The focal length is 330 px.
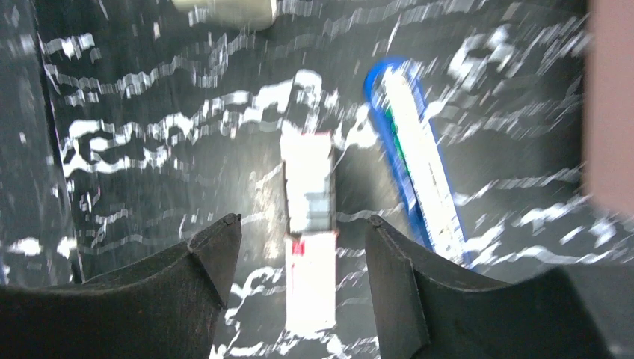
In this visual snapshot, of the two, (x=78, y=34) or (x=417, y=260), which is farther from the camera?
(x=78, y=34)

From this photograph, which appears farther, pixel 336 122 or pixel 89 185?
pixel 89 185

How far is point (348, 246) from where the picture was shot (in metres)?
0.240

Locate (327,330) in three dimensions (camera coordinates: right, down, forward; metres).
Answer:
(0.007, 0.113, 0.246)

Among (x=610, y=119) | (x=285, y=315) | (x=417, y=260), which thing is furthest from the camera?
(x=285, y=315)

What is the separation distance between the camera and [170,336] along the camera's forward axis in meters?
0.076

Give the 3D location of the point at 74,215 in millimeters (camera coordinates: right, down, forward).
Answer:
(-197, 26, 260)

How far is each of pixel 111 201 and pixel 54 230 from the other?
2.34 inches

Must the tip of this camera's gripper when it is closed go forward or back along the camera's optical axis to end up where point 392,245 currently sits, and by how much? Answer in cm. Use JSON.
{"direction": "back", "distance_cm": 4.8}

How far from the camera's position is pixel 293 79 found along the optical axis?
236 mm

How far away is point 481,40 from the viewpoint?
22.2 centimetres

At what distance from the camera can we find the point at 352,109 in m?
0.233

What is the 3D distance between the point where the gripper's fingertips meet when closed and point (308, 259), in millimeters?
80

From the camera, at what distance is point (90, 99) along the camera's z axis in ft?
0.827

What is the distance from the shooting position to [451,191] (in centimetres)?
23.1

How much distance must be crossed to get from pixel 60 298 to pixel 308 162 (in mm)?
198

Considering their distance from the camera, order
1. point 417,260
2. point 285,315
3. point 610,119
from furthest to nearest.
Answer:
1. point 285,315
2. point 610,119
3. point 417,260

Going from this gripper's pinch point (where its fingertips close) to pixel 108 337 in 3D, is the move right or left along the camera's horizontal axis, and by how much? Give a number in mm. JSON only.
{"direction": "left", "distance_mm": 28}

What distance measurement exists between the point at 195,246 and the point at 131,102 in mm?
199

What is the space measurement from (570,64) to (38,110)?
1.312 feet

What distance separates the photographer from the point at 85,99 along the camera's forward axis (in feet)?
0.829

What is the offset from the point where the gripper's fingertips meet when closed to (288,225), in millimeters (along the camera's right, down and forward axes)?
(-14, 14, 93)

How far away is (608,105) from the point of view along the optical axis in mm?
192

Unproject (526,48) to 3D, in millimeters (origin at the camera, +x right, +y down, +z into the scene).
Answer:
(143, -91, 219)

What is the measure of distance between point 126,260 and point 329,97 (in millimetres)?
205

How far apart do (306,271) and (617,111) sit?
211 millimetres

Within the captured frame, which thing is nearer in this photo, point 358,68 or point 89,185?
point 358,68
